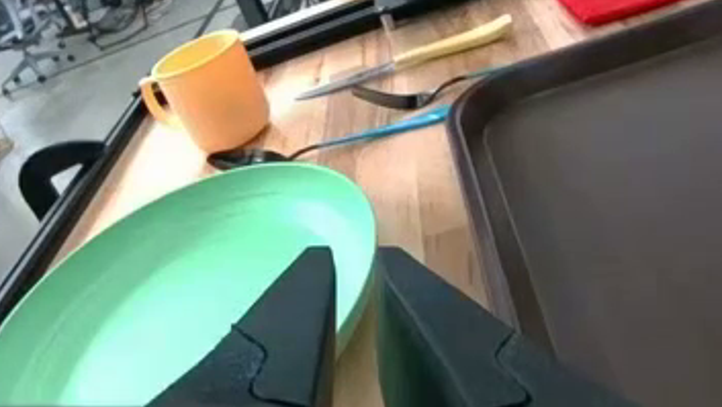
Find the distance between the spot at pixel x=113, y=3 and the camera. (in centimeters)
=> Around 505.7 centimeters.
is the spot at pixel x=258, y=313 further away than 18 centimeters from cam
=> No
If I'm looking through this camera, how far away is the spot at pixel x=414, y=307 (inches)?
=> I'd say 3.3 inches.
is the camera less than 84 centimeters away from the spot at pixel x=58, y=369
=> Yes
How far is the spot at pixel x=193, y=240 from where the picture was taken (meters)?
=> Maybe 0.478 meters.
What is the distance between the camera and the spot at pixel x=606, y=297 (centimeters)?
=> About 32.0 centimeters from the camera.
